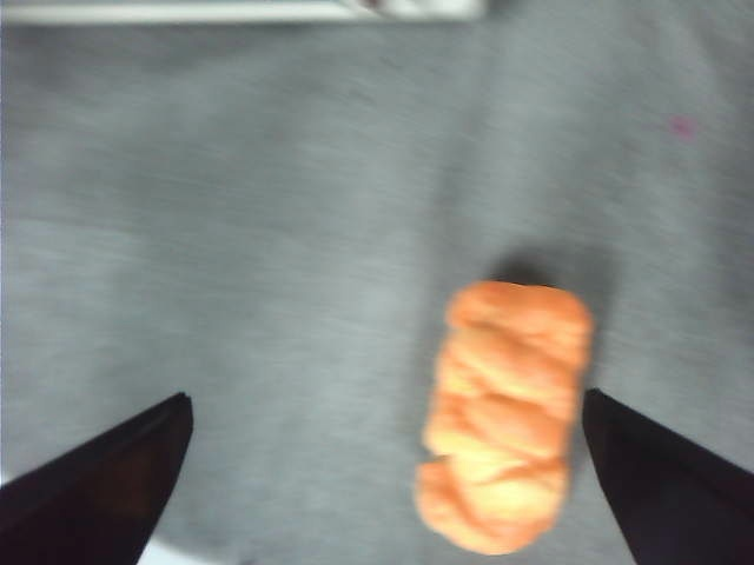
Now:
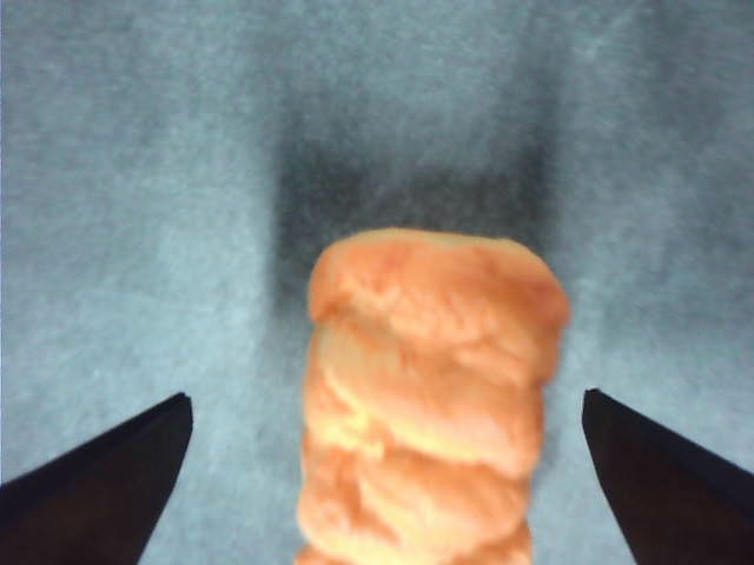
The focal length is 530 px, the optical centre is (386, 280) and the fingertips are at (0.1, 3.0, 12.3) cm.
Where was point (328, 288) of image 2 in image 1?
[460, 307]
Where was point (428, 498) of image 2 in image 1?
[504, 415]
